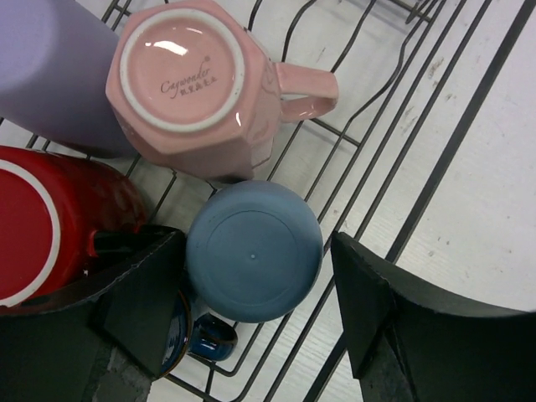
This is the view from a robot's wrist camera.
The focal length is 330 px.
To tow the red mug at x=60, y=200 closer to the centre of the photo, which side of it should the rope be tied to, left or right?
(A) left
(B) right
(B)
Scanning the image like a line of English text, which would you come to first, the light blue cup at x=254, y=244 or the lavender tumbler?
(A) the lavender tumbler
(B) the light blue cup
(A)
After a quarter turn counterclockwise, is the lavender tumbler below or above the pink mug at x=194, y=90?
(A) below
(B) above
(A)
In standard pixel coordinates, does the red mug at x=60, y=200 have a smaller x-coordinate than the light blue cup?
(A) no
(B) yes
(B)
